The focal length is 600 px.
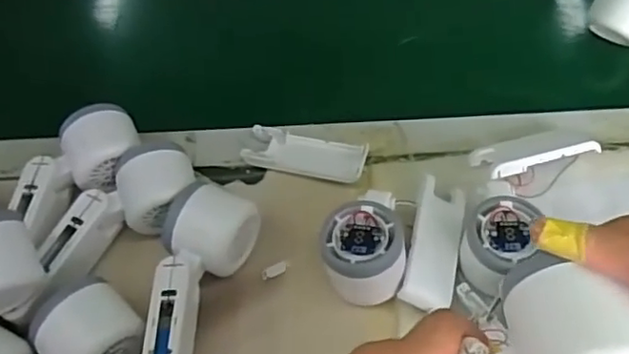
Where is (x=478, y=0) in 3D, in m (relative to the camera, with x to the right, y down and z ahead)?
(0.195, -0.209, 0.683)

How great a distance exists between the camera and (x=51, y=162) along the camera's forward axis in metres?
0.480

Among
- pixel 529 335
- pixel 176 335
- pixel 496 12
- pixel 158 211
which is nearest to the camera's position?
pixel 529 335

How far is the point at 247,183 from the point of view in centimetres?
51.1

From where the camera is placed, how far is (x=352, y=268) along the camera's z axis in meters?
0.417

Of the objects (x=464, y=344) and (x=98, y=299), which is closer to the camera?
(x=464, y=344)

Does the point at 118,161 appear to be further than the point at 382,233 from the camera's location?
Yes

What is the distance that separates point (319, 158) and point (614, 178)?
247 millimetres

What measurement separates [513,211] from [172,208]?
0.812 ft

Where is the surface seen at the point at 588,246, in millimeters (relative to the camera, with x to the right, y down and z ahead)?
(107, 26, 234)

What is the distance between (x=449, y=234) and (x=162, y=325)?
21.3 cm

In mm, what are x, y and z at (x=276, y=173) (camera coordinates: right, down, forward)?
(-31, -5, 512)

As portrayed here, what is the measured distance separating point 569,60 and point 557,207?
0.752ft

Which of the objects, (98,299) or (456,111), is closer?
(98,299)

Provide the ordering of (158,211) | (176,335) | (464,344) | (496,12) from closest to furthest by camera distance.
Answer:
(464,344)
(176,335)
(158,211)
(496,12)

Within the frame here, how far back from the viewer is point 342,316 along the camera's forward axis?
45.0cm

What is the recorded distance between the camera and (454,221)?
1.531ft

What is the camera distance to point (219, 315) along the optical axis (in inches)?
17.68

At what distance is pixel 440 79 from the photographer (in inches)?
26.14

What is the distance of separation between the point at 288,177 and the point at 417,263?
13.3 cm

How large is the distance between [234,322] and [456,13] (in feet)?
1.410

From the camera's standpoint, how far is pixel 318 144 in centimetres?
51.9

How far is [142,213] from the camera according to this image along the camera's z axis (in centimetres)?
46.2
